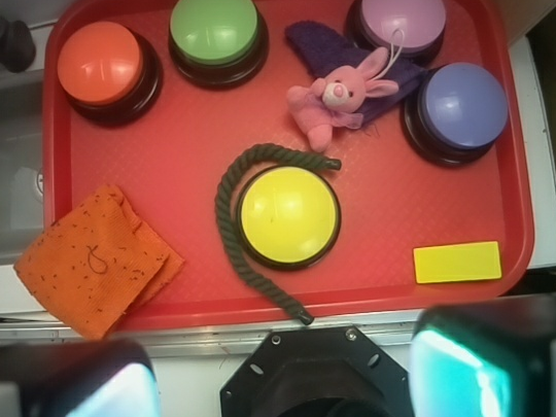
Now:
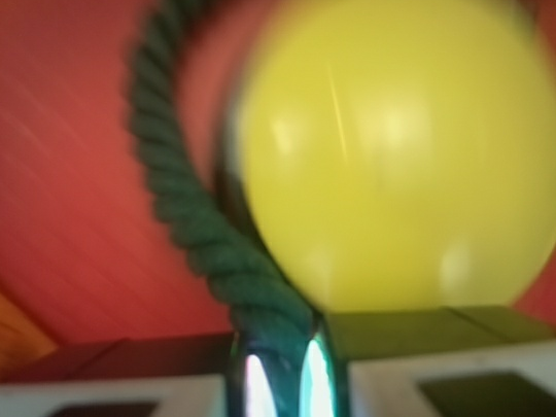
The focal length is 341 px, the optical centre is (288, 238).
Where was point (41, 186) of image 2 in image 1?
[180, 209]
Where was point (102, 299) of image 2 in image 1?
[198, 245]
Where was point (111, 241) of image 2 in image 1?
[202, 226]
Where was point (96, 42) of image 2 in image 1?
[197, 163]
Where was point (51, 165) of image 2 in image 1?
[183, 202]
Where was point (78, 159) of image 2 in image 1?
[192, 200]
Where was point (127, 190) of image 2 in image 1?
[207, 210]
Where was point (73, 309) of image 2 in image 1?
[189, 248]
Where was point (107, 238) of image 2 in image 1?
[200, 225]
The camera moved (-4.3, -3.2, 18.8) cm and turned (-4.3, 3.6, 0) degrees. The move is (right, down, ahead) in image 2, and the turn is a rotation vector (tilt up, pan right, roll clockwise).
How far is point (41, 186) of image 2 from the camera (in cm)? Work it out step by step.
Match in image 1: (180, 209)
Lens distortion: too large to triangulate
Depth by eye ≈ 8.6 cm
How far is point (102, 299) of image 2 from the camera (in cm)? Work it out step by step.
Match in image 1: (198, 245)
Lens distortion: small
Without the rotation = (198, 245) rotated by (4.3, -3.6, 0) degrees = (175, 219)
Shift in y = 219 - 299 = -80 px
Pixels from centre = 219 - 238 = -19 px
Depth = (focal length · move down - pixels from centre · move ahead) / shift = (341 · (-3.2) - (-19) · 18.8) / (-80) = (-1091.2 - (-357.2)) / (-80) = -734 / (-80) = 9.2 cm
